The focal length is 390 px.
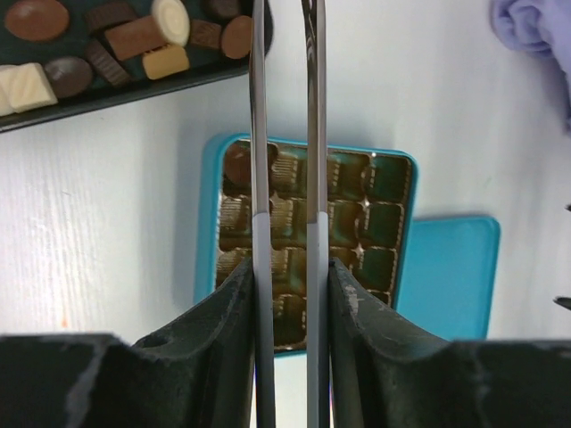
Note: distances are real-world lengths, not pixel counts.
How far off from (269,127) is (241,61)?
0.201 feet

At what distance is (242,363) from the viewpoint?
0.299ft

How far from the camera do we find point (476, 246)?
0.470 meters

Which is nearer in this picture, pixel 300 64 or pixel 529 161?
pixel 300 64

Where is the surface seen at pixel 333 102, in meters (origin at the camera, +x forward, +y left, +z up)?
(0.363, -0.045, 0.105)

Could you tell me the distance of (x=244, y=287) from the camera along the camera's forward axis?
0.109 meters

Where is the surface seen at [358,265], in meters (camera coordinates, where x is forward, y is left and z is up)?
(0.363, -0.069, -0.048)

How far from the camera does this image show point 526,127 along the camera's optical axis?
0.466 m

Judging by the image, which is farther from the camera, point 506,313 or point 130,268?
point 506,313

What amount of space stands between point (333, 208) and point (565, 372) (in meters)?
0.316

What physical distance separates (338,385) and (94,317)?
287 mm

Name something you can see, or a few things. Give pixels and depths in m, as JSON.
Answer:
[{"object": "chocolate", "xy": [70, 78], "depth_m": 0.265}, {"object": "brown bar", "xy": [136, 37], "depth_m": 0.276}, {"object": "black tray", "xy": [91, 94], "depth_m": 0.273}]

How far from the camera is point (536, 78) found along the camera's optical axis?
457 mm

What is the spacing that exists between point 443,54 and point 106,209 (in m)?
0.361

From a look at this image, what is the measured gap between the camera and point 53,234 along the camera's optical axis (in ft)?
0.971

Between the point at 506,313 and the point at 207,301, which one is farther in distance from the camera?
the point at 506,313

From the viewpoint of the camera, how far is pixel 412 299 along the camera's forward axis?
44.5 cm

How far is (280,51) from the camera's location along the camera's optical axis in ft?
1.097
